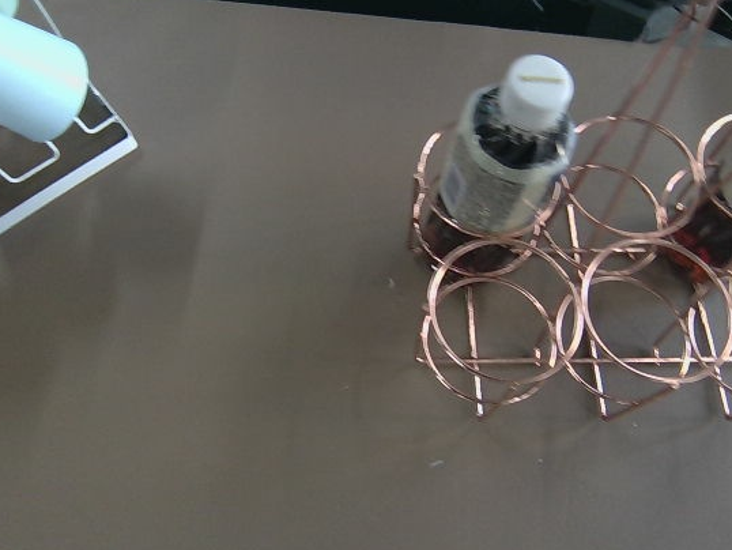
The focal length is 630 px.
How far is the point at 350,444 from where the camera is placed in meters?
0.451

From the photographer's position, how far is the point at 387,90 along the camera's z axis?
56.9 centimetres

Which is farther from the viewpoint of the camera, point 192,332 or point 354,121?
point 354,121

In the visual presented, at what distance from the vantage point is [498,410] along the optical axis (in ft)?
1.507

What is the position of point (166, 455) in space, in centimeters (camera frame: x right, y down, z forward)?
(-14.2, 12.9, 44.8)

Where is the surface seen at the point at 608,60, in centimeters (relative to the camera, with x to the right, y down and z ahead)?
(22.4, -19.7, 58.8)

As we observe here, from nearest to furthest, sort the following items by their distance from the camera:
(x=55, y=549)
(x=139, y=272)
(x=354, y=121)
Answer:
(x=55, y=549) → (x=139, y=272) → (x=354, y=121)

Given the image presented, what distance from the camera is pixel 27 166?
0.535 metres

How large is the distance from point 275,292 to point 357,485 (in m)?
0.159

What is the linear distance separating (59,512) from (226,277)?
0.667ft

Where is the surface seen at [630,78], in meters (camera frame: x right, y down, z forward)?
(0.241, -0.179, 0.581)

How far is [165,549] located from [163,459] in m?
0.060

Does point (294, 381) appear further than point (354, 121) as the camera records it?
No

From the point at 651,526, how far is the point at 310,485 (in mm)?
238

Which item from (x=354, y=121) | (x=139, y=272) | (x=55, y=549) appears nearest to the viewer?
(x=55, y=549)

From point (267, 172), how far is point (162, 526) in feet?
0.937

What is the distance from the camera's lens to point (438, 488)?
1.440 ft

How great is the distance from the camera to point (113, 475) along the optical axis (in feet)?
1.450

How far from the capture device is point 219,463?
44.6cm

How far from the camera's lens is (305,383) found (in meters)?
0.468

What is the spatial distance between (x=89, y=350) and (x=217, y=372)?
0.099m

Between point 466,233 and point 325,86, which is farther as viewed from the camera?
point 325,86

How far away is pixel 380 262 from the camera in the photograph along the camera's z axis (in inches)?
19.93
